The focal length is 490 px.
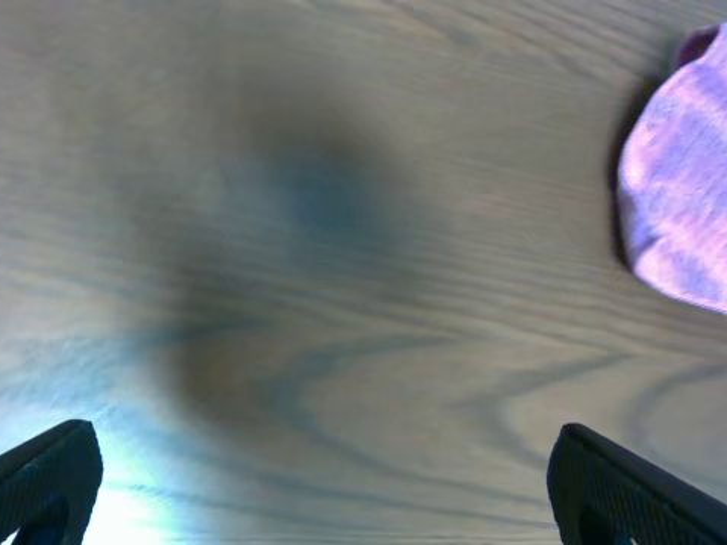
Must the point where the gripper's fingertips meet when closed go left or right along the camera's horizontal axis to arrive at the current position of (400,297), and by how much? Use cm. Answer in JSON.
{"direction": "right", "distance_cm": 2.8}

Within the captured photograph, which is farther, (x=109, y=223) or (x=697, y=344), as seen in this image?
(x=697, y=344)

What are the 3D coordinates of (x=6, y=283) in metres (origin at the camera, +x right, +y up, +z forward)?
(-0.156, -0.005, 0.200)

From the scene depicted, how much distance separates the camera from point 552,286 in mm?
295

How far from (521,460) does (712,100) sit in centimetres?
25.2

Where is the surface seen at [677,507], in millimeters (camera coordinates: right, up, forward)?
(40, -30, 65)

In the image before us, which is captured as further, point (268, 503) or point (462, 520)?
point (462, 520)

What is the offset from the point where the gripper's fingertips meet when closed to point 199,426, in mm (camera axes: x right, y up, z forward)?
(-65, -36, 122)

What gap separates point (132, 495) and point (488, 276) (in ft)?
0.685

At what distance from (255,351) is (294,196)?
0.268 ft

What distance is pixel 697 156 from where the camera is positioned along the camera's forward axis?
0.321 metres

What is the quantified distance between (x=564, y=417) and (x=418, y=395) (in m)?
0.089

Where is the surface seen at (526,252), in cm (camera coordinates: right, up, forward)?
(9.3, 1.2, 29.4)

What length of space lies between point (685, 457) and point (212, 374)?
0.913 feet

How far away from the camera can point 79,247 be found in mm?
213

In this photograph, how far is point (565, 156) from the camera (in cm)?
31.8

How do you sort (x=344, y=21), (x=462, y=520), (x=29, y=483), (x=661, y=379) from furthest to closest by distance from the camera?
1. (x=661, y=379)
2. (x=344, y=21)
3. (x=462, y=520)
4. (x=29, y=483)

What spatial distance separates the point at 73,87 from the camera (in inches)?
8.84

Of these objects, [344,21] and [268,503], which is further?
[344,21]

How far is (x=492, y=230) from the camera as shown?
11.38 inches

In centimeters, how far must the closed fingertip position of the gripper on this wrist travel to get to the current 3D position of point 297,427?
14.4

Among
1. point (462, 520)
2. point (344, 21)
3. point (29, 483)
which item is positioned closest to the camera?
point (29, 483)

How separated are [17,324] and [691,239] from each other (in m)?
0.367

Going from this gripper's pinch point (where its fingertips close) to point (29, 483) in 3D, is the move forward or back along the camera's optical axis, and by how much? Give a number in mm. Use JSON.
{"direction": "back", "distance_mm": 24}

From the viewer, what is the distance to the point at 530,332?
0.934 feet

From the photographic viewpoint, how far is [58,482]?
0.078m

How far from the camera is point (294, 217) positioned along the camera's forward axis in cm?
25.0
